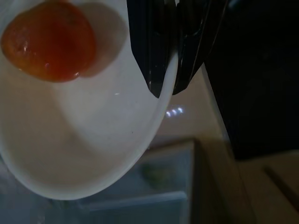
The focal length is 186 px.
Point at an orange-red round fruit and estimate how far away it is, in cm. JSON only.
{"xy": [49, 40], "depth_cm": 11.4}
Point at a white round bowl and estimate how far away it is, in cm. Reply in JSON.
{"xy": [84, 149], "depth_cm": 13.1}
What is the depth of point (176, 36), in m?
0.07
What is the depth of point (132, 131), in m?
0.12
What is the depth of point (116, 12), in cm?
12.4
